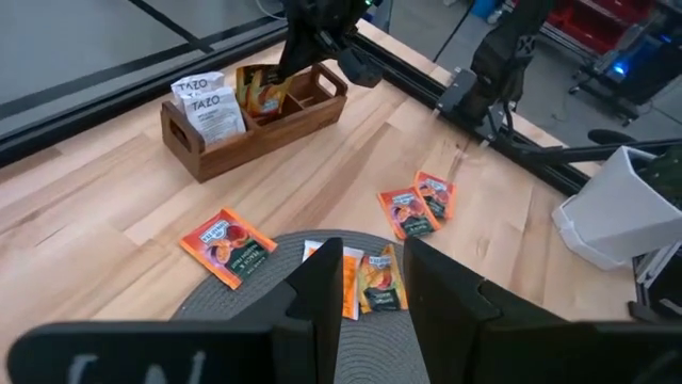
Figure out whether the wooden box at (271, 132) lies left or right of the hand.
[a] left
[b] right
a

left or right of the gripper, the orange-red packet at (226, 244)?
[a] right
[b] left
b

Does the TCP fall short of the wooden box at (271, 132) after 20 cm along its heading?
[a] Yes
[b] No
a

how much further does the gripper need to advance to be level with the orange-red packet at (226, 244)
[a] 4.9 cm
[b] 46.2 cm
[c] 21.9 cm
[d] 10.4 cm
c

